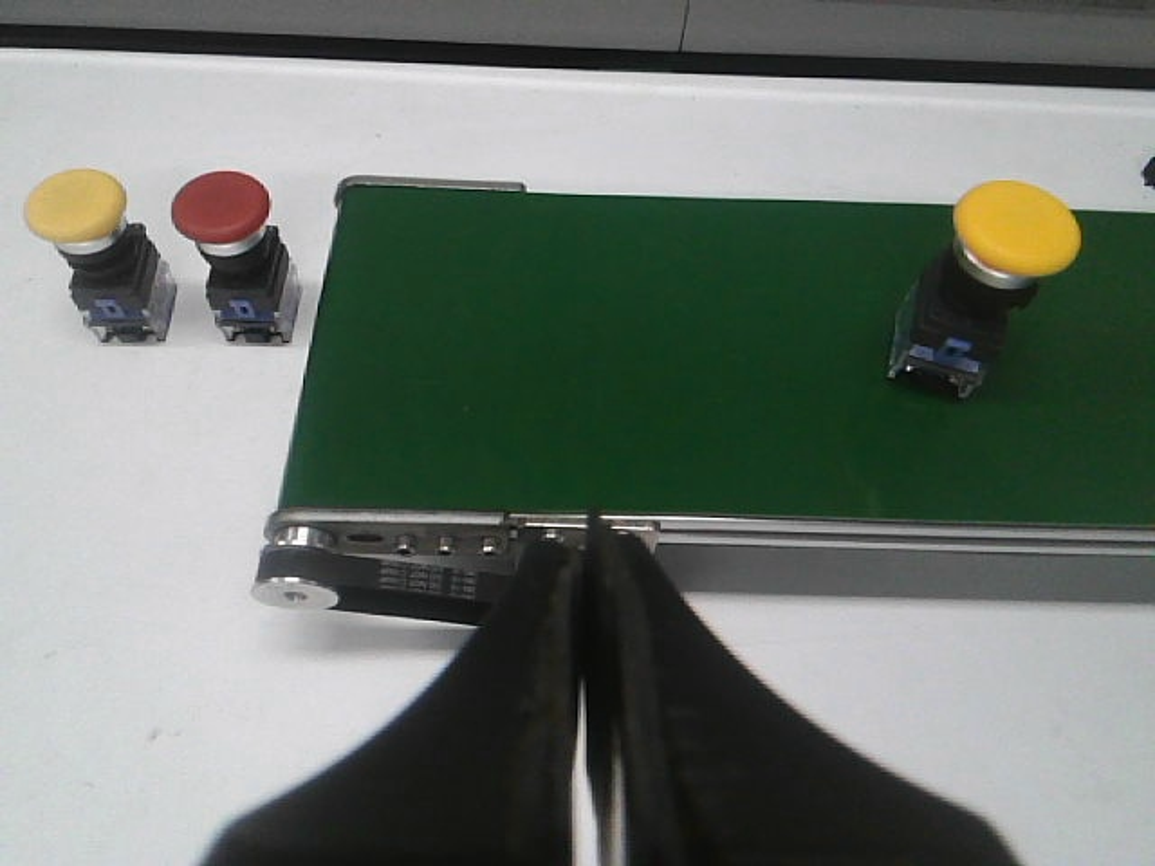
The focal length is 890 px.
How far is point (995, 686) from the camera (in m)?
0.347
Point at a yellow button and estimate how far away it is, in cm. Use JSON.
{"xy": [78, 206], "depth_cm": 35.6}
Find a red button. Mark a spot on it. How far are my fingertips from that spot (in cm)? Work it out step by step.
Where the fingertips would meet: at (575, 649), depth ≈ 11.6 cm
Red button: at (222, 206), depth ≈ 36.0 cm
Forward = object depth - fingertip depth = 36.0 - 11.6 = 24.4 cm
Right of the fingertips ≈ -14.3 cm
Down from the fingertips ≈ -10.9 cm
Total distance = √(forward² + right² + down²) = √(24.4² + (-14.3)² + (-10.9)²) = 30.3 cm
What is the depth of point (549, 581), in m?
0.097
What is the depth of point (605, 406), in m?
0.325
